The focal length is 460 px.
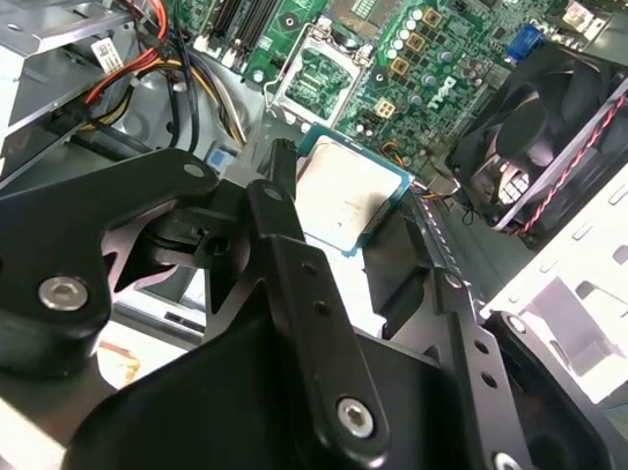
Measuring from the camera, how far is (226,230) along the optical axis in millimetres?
108

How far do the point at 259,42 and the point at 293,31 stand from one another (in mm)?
25

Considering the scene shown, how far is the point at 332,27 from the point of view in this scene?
31.2 centimetres

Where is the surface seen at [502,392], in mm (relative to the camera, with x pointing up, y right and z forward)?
(-29, 34, 85)

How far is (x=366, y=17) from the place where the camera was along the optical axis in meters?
0.308

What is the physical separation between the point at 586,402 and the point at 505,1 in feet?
0.963

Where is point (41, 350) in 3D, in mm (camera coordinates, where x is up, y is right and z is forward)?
(-16, -37, 60)

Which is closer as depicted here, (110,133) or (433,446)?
(433,446)

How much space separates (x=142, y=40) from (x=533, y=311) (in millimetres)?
360

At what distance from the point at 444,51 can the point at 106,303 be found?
1.028 feet

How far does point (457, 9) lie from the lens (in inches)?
12.03

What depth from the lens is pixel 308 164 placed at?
0.463ft

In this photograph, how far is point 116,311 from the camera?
0.242 m

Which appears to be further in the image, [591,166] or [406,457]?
[591,166]

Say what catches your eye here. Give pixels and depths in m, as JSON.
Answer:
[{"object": "flat square cpu", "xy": [349, 195], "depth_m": 0.147}, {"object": "black links", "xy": [282, 251], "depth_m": 0.090}]

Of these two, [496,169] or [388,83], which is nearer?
[496,169]

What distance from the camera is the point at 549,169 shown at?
0.216m

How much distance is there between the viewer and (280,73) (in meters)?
0.325
